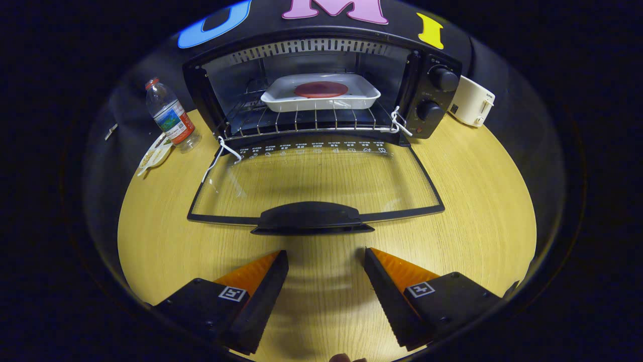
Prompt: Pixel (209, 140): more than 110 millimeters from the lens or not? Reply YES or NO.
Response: YES

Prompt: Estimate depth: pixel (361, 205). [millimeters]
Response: 172 millimeters

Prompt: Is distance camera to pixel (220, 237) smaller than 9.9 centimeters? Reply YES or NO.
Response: NO

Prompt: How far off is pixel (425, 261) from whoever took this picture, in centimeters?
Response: 12.6 centimeters

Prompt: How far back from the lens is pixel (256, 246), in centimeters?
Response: 14.9 centimeters

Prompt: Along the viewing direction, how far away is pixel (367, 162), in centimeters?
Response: 21.0 centimeters

